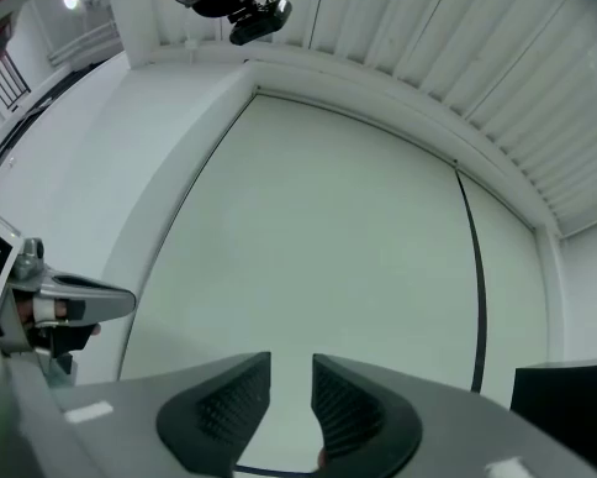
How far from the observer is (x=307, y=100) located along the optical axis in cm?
122.7

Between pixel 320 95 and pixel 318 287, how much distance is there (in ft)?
4.40

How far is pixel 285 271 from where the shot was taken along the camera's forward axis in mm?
716

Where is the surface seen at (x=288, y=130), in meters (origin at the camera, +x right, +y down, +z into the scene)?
(-0.059, -0.667, 1.077)

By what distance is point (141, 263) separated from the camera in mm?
574

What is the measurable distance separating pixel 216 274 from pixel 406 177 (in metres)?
1.21

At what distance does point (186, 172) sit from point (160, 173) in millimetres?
178

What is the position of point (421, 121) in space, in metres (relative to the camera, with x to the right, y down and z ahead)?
(0.928, -0.913, 1.187)

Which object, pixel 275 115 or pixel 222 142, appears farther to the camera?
pixel 275 115

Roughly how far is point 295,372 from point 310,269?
397 mm

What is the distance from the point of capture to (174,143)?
25.03 inches

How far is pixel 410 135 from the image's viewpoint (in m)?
1.29

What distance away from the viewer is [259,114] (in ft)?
3.66

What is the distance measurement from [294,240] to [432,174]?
117.3cm

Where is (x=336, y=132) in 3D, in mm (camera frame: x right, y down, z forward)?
(245, -694, 1145)

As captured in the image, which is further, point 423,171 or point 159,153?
point 423,171

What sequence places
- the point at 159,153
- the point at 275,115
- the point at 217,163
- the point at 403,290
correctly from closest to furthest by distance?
the point at 159,153, the point at 403,290, the point at 217,163, the point at 275,115

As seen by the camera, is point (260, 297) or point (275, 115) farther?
point (275, 115)

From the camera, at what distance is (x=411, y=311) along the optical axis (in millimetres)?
737

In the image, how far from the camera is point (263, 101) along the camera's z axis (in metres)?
1.19

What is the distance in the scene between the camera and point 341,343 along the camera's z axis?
2.086 feet

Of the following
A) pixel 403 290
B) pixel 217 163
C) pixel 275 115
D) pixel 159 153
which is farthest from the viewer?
pixel 275 115

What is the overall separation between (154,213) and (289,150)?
74.1cm
